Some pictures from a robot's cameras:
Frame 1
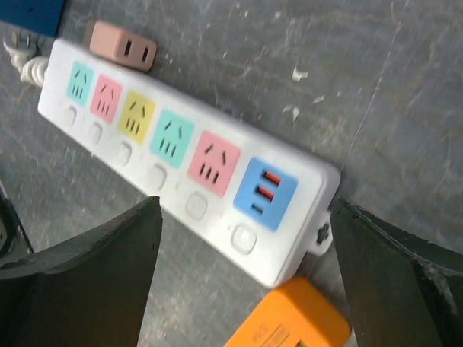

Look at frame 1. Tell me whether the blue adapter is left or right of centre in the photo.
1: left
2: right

1: left

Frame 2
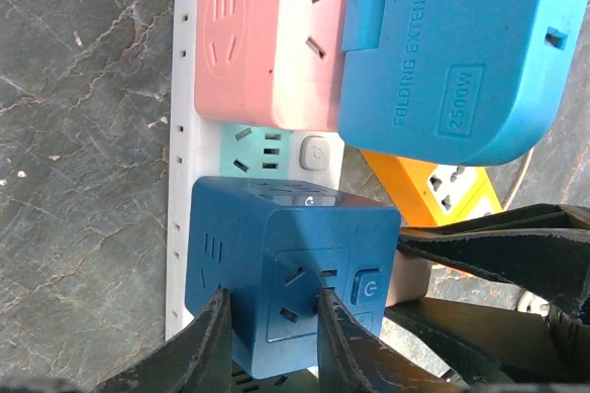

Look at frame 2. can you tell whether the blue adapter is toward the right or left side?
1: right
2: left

1: right

